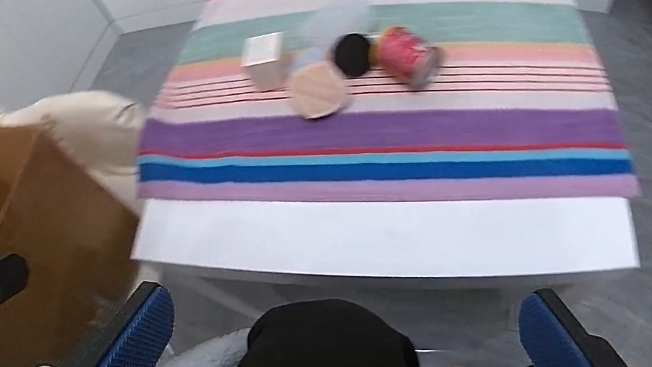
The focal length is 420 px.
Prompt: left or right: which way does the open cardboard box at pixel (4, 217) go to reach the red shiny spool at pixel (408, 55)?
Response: Right.

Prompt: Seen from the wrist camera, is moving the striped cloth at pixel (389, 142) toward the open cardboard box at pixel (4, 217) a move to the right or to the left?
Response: Left.

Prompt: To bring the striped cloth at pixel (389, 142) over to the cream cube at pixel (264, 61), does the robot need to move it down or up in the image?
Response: Up.

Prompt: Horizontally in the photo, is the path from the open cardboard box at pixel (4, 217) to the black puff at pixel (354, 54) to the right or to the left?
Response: Right.

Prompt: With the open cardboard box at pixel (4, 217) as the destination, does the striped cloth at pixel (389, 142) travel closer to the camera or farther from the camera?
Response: Closer.

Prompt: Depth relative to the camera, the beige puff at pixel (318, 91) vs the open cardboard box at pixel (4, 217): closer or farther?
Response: Farther.

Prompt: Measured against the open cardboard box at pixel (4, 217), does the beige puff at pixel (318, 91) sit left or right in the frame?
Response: Right.

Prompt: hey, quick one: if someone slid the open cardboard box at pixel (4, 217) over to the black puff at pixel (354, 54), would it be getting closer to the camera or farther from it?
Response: Farther.

